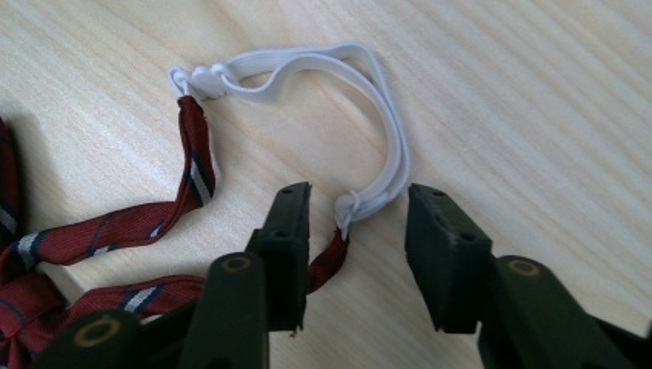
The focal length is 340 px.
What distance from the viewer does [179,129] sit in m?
0.119

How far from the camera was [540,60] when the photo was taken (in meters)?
0.115

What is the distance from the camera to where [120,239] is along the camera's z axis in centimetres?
11.7

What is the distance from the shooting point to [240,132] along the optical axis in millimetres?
119

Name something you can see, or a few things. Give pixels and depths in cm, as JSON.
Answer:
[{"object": "white elastic strap", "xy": [385, 116], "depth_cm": 11.6}]

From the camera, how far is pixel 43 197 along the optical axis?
0.122 m

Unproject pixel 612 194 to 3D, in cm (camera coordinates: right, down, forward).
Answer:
(10.1, 0.4, 11.7)

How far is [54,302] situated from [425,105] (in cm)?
14.6

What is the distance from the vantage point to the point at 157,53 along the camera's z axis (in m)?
0.118

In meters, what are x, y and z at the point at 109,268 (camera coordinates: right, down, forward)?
(-0.080, 0.031, 0.123)

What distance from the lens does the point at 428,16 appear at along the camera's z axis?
11.5cm

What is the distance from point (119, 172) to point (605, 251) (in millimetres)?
177

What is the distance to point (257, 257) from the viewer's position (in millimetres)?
71

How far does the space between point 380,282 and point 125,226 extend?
9.3 cm

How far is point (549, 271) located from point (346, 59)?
0.088 m

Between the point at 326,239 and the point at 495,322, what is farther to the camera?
the point at 326,239
